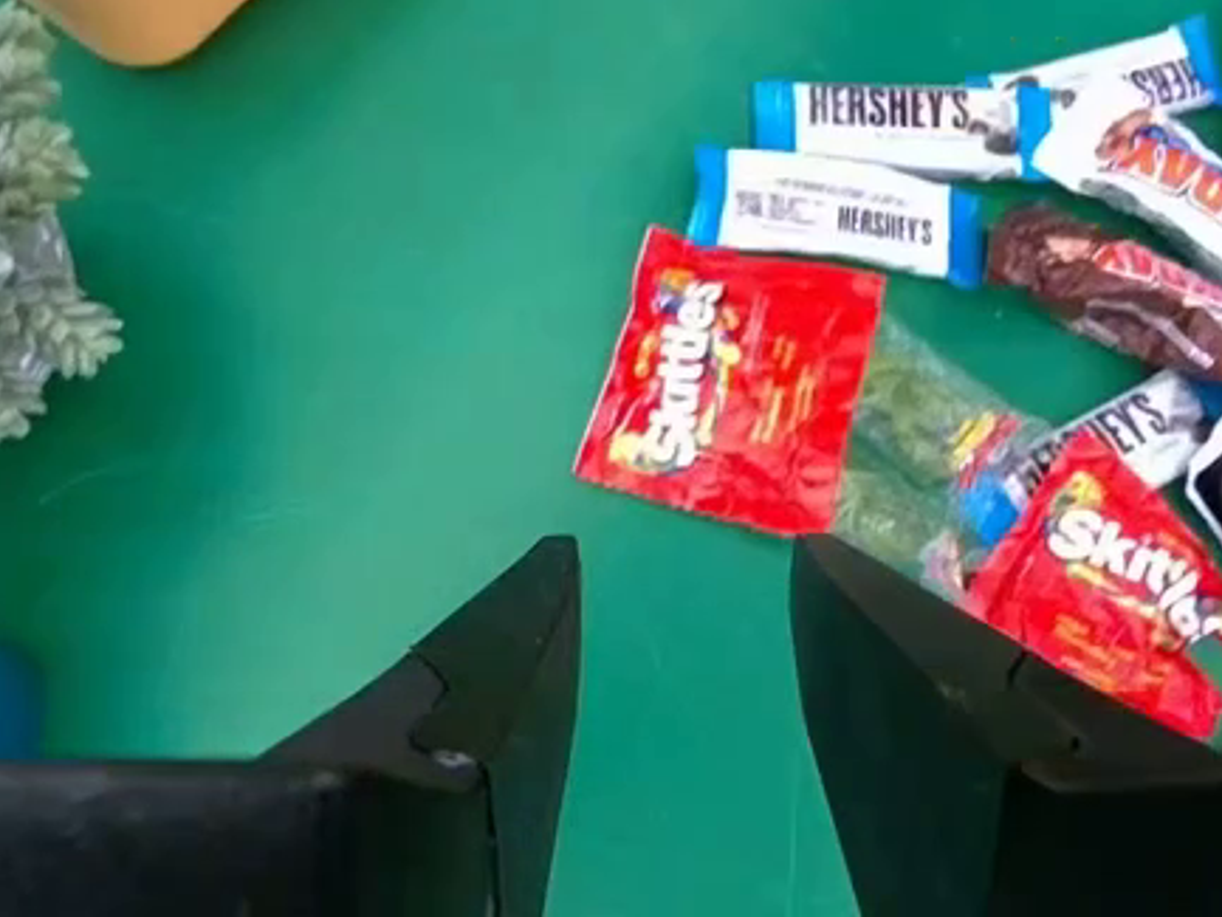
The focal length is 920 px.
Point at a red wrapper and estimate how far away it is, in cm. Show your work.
Location: (737, 368)
Opposite edges: (699, 513), (756, 257)
Size in the image = √((756 − 699)² + (513 − 257)²) = 262 px
Actual size ≈ 8.0 cm
Distance from the camera = focal length × actual size / size in the image = 920 × 8.0 / 262 = 28.1 cm
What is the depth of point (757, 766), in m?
0.249
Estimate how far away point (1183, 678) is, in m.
0.242
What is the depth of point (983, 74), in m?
0.307
